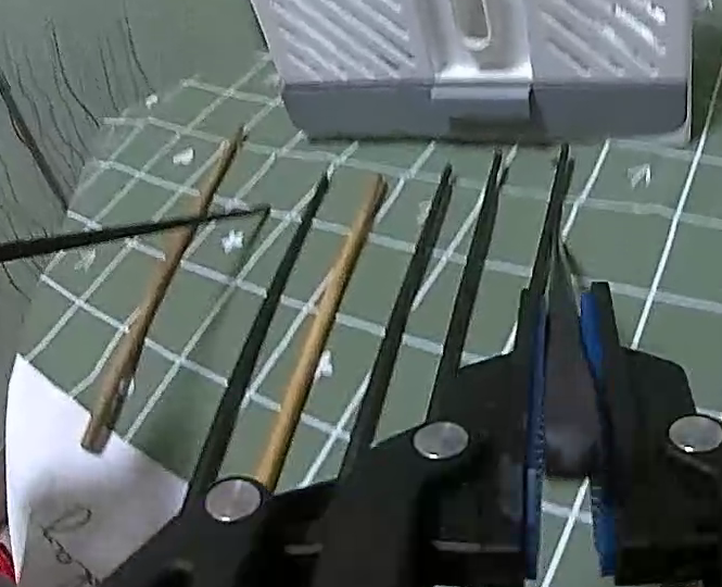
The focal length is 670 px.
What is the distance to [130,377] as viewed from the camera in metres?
0.321

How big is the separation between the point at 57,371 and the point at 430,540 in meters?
0.317

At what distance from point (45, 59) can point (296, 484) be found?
0.726m

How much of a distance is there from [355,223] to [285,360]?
0.267 ft

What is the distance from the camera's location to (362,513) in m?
0.076

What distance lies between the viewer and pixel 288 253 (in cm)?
33.8

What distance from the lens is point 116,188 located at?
17.36 inches

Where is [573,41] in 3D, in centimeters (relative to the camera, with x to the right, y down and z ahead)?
(9.9, -11.9, 29.0)

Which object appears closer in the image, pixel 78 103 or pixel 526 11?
pixel 526 11

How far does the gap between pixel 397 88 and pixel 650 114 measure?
13.6cm

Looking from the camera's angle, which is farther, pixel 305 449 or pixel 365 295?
pixel 365 295

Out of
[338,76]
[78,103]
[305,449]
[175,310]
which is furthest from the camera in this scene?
[78,103]

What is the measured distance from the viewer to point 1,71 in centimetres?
71.5

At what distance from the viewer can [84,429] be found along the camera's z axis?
1.001ft

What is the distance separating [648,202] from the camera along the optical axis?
290mm

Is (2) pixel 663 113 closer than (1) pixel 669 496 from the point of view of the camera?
No

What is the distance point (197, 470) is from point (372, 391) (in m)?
0.083

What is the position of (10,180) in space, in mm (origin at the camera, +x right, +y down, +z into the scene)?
(-460, -112, 769)

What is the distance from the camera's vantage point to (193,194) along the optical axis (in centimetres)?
40.8

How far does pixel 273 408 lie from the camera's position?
282mm

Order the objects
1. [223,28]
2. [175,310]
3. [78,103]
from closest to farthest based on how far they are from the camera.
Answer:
[175,310]
[78,103]
[223,28]

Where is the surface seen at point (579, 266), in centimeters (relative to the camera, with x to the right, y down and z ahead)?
(9.3, -1.1, 27.8)

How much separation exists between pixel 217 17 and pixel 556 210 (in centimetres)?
82.3
